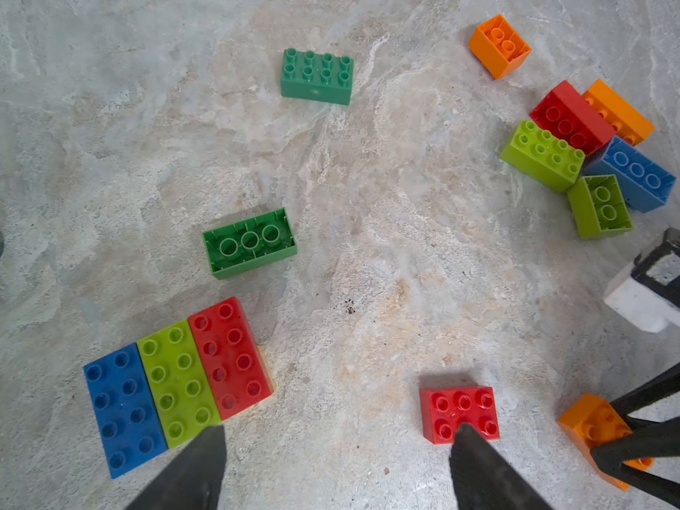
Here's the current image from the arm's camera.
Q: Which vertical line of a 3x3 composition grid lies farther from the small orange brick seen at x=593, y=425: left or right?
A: Left
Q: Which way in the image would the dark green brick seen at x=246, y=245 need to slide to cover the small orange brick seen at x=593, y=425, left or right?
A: Right
